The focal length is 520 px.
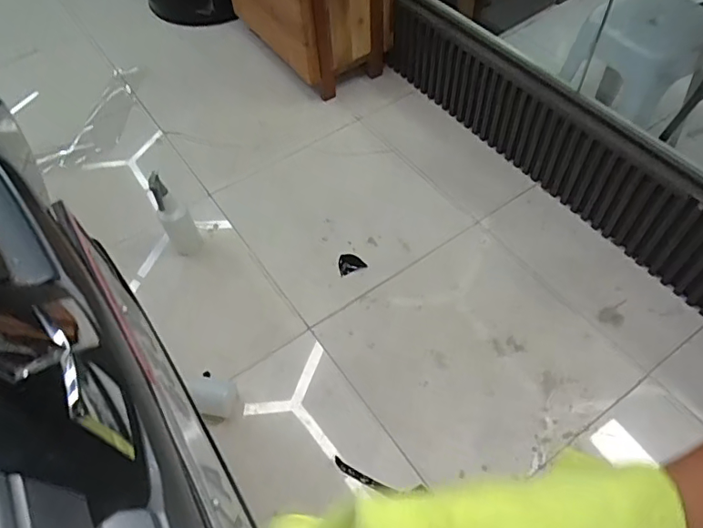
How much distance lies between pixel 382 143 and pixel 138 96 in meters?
0.96

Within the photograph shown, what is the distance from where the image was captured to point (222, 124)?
194.1 centimetres

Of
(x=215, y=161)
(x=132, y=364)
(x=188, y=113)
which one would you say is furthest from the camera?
(x=188, y=113)

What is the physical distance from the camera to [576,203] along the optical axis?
1529mm

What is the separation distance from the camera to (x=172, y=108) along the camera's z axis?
1952mm

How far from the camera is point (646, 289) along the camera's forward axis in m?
1.40

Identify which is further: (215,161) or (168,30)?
(168,30)

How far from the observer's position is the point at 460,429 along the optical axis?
1.20 m

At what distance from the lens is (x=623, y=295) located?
4.558 ft

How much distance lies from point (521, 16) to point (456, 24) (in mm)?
793

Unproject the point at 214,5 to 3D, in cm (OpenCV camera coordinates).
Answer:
(-54.4, -102.9, 207.6)

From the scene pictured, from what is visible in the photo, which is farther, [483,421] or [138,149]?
[138,149]

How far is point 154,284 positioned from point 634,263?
4.304 feet

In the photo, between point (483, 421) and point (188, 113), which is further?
point (188, 113)

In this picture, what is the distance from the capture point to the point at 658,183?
4.066 ft

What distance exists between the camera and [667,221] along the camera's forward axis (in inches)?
50.63

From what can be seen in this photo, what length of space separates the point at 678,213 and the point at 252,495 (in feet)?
3.86

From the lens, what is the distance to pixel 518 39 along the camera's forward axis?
215.3 centimetres

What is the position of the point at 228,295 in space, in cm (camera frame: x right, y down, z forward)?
(-34.4, 8.8, 145.7)

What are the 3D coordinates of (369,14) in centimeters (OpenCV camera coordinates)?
(5.7, -80.5, 168.3)

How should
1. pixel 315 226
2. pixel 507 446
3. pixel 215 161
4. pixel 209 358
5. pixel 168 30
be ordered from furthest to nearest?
pixel 168 30 > pixel 215 161 > pixel 315 226 > pixel 209 358 > pixel 507 446

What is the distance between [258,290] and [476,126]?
94.6cm

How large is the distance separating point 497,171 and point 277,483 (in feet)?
3.77
